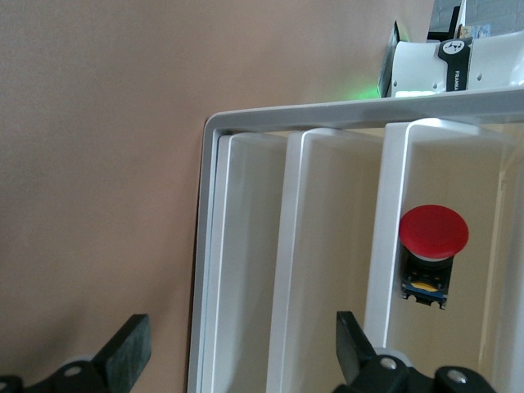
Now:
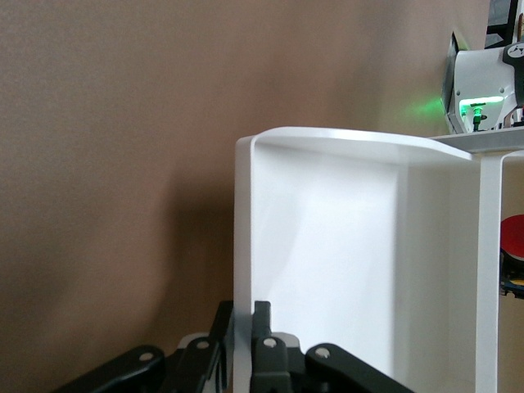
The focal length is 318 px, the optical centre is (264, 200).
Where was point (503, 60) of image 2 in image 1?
[439, 56]
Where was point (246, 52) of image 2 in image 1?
out of view
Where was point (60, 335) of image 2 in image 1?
out of view
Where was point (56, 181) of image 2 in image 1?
out of view
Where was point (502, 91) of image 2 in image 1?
[435, 87]
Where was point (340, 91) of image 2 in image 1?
[254, 52]
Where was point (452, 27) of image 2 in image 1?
[395, 16]
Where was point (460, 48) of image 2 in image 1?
[401, 39]
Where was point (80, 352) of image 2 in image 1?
out of view
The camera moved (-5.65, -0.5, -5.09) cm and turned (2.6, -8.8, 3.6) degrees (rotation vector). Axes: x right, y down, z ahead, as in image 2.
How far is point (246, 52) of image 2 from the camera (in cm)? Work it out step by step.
In image 1: out of view, so can't triangulate
Depth by eye ≈ 25.2 cm
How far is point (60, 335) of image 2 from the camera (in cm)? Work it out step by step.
In image 1: out of view, so can't triangulate
Depth by eye ≈ 16.3 cm
